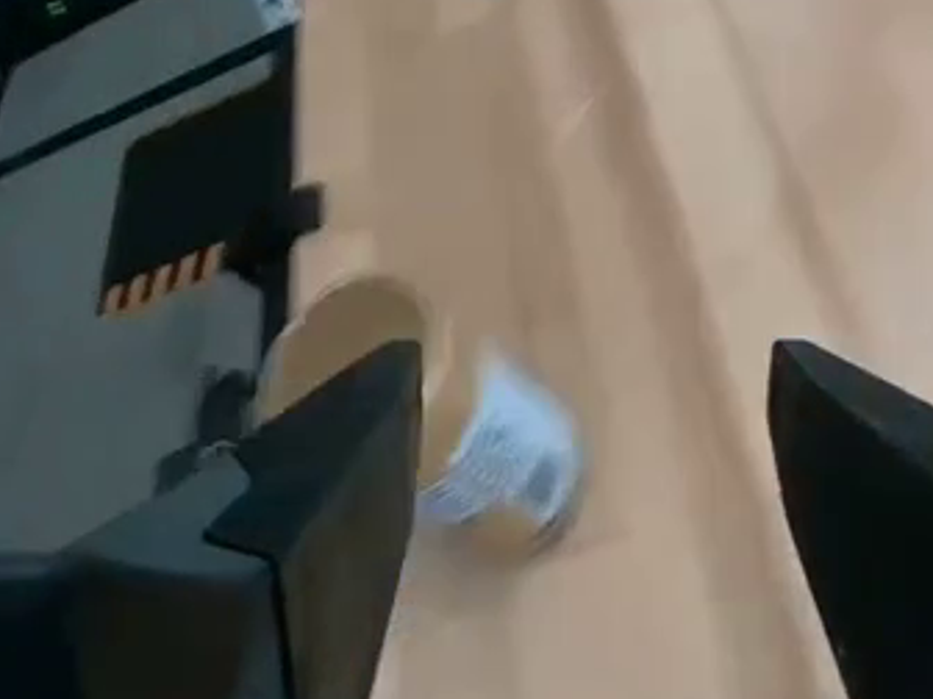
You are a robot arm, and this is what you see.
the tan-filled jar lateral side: left
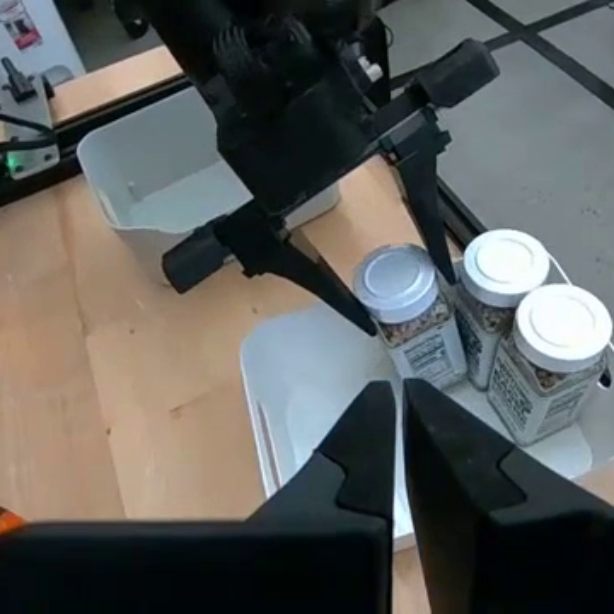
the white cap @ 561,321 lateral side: right
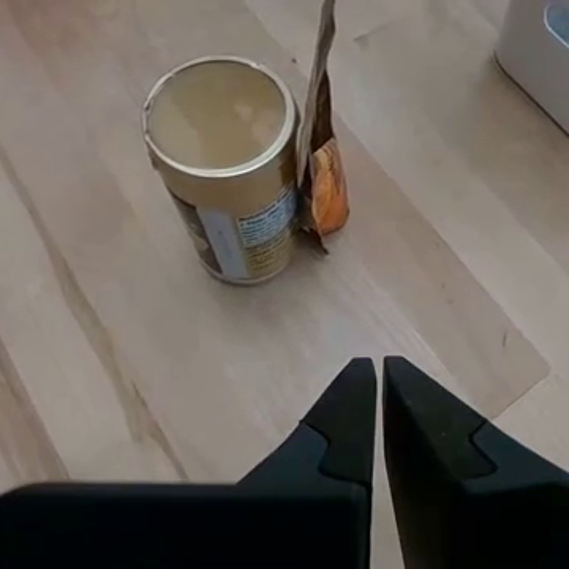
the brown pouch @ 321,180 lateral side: left
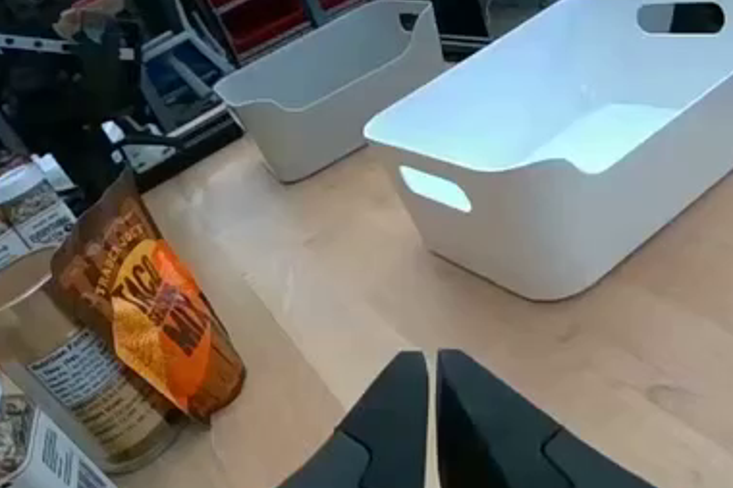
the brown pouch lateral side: left
